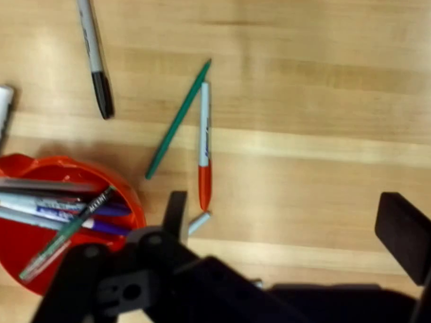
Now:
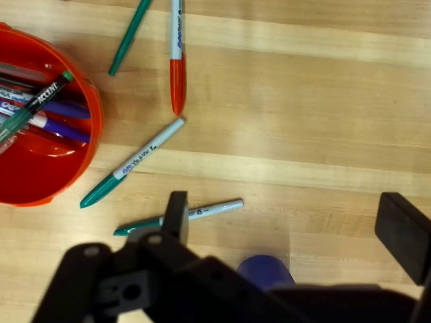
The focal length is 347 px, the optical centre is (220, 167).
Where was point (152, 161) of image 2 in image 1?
hidden
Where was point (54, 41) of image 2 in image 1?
[100, 153]
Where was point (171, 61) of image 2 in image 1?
[199, 167]
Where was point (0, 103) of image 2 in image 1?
[58, 214]
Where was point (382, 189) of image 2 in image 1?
[387, 270]
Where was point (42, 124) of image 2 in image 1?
[91, 225]
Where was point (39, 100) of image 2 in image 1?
[91, 209]
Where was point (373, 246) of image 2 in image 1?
hidden
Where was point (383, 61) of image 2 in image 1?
[383, 163]
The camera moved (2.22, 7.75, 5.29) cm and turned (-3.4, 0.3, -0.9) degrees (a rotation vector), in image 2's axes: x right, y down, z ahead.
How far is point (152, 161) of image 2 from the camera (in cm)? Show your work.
In image 1: hidden, so can't triangulate
Depth by eye ≈ 36.2 cm
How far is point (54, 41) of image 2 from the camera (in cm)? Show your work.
In image 1: (100, 153)
Lens distortion: small
Corrected for the turn = (100, 153) rotated by (3.4, -0.3, 0.9) degrees = (98, 130)
Parallax in y = 130 − 41 = 89 px
Pixels from centre = 130 − 167 = -37 px
Depth = (focal length × move down − pixels from centre × move ahead) ÷ parallax = (347 × 7.75 − (-37) × 5.29) ÷ 89 = (2689.25 − (-195.73)) ÷ 89 = 2884.98 ÷ 89 = 32.4 cm
